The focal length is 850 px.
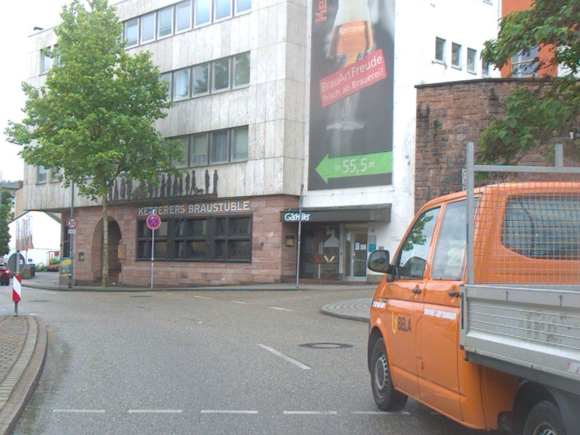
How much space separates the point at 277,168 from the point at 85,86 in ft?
30.8

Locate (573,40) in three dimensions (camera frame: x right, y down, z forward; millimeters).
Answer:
(5495, -3285, 16856)

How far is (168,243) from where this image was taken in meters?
43.9

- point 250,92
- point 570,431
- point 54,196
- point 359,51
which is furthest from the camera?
point 54,196

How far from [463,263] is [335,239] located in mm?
30658

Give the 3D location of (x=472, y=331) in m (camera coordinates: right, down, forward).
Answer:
(1.24, 0.74, 5.83)

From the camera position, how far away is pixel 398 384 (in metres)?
7.66

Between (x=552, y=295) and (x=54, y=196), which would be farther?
(x=54, y=196)

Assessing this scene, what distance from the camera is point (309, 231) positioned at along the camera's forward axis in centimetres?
3918

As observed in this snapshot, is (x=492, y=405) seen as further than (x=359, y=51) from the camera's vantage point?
No

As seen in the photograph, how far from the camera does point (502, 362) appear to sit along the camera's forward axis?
17.0 feet

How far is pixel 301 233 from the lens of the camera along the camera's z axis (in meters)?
32.3

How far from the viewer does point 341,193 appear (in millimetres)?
36920

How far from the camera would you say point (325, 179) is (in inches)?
1478

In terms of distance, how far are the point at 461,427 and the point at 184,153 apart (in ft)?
115

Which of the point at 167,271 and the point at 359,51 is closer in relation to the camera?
the point at 359,51

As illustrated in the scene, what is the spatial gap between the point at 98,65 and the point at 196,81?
6.70m

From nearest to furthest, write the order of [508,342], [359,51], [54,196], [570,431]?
[570,431]
[508,342]
[359,51]
[54,196]

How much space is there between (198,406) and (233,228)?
3238 centimetres

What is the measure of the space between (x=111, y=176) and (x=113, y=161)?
23.5 feet

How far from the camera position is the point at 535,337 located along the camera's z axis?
15.8 ft

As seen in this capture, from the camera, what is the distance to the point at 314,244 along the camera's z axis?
126ft

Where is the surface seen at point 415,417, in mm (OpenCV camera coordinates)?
(1072, 1634, 7312)
